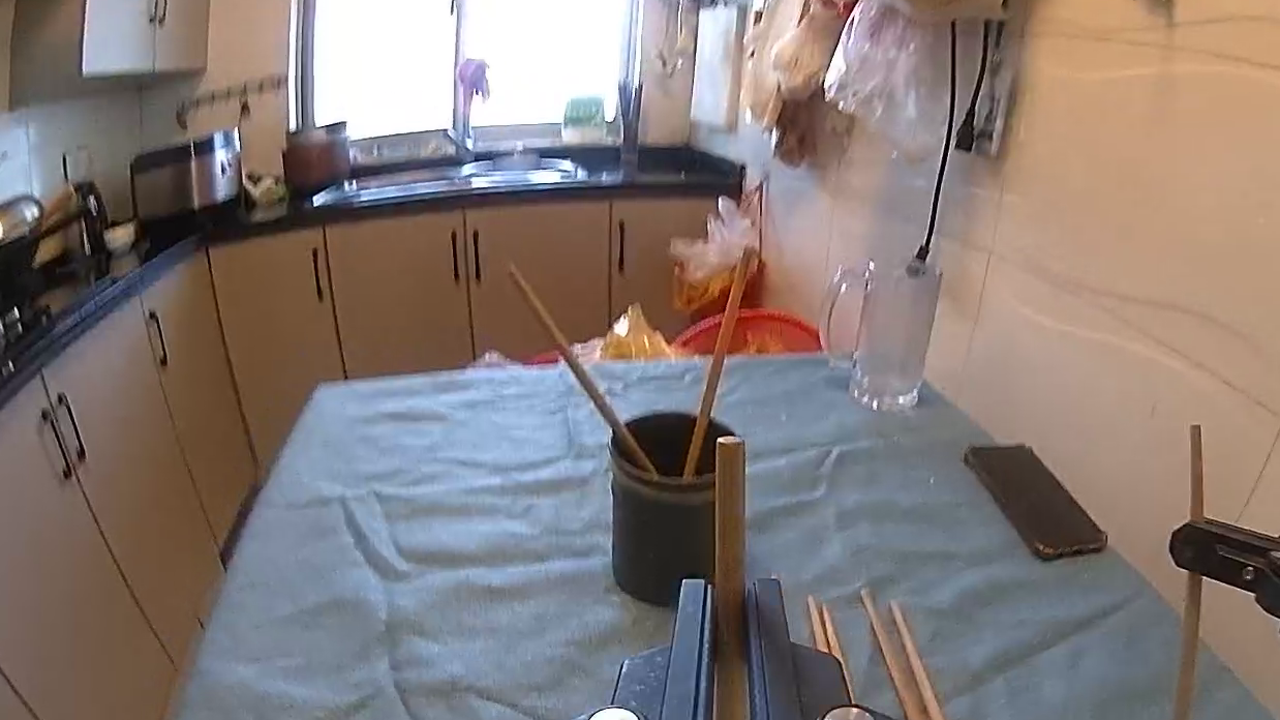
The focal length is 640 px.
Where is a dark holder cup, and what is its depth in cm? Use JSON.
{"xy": [664, 517], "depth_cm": 36.2}
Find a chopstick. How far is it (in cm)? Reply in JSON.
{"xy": [630, 442], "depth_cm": 38.1}
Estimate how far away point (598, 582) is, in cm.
41.1
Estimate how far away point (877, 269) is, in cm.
63.5
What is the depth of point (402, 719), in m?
0.291
